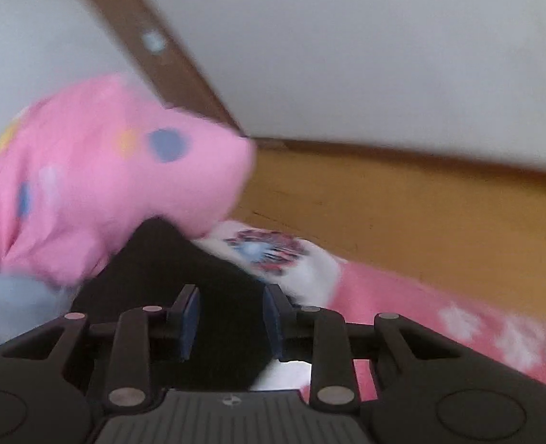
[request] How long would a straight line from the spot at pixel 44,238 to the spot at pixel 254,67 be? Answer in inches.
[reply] around 44.4 inches
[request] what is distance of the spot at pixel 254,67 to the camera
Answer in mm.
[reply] around 1300 millimeters
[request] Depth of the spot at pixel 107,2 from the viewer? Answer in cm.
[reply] around 162.8 centimeters
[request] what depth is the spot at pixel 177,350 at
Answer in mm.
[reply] around 89 millimeters
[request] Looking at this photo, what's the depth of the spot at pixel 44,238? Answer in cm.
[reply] around 38.2 centimeters
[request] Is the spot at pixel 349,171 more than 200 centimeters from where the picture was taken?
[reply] no
